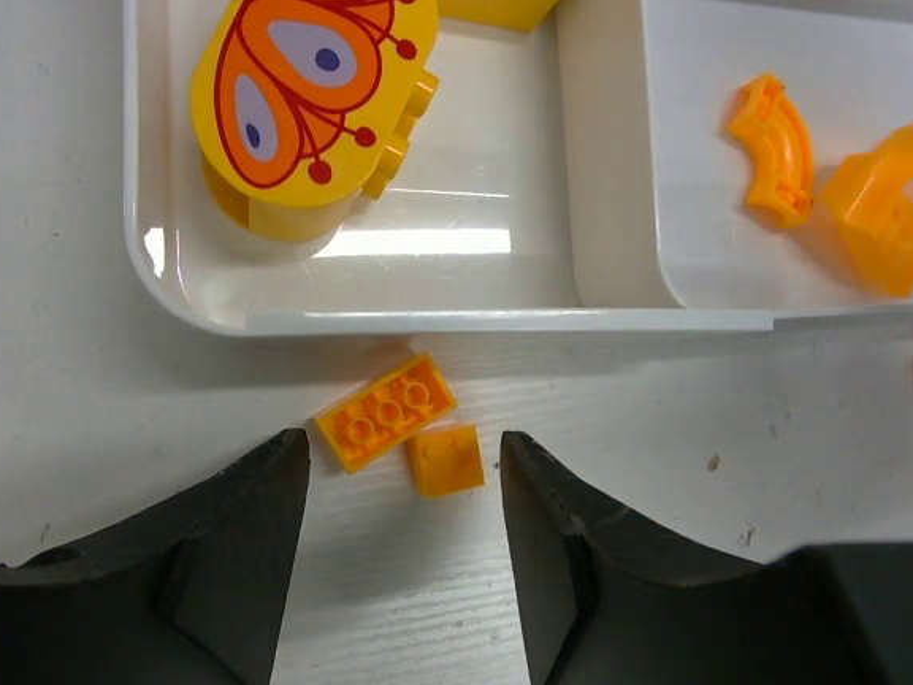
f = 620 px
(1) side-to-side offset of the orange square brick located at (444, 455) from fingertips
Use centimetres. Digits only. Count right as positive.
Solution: 0.8
